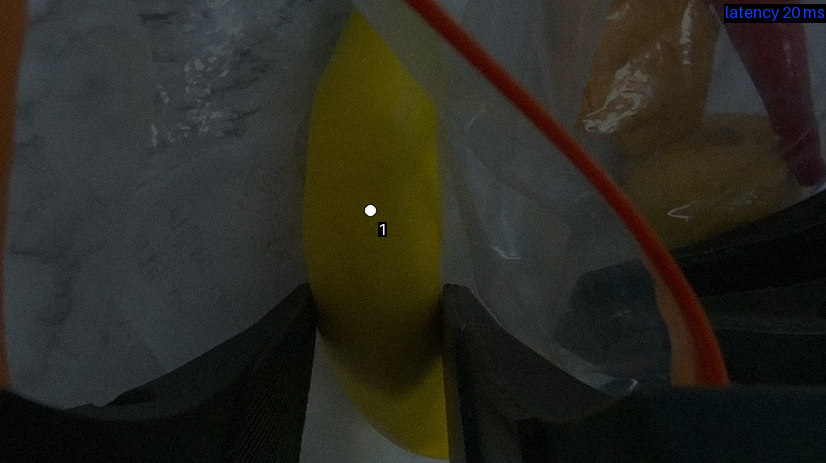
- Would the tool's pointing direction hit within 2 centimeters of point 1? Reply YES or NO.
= NO
